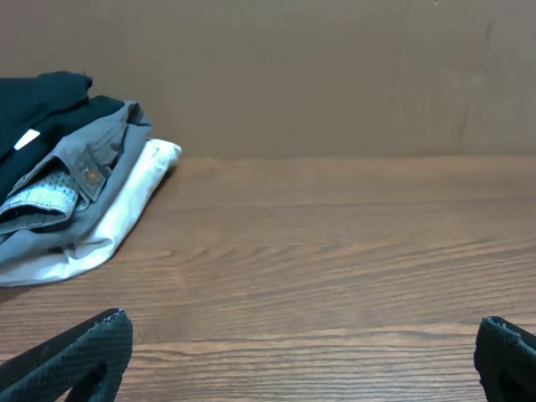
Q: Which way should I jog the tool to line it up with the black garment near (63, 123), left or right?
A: left
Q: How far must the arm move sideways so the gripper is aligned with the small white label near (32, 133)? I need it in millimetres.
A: 261 millimetres to the left
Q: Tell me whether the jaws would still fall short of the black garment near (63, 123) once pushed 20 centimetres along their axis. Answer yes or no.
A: yes
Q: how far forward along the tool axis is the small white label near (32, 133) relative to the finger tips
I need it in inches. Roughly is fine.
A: approximately 10 inches
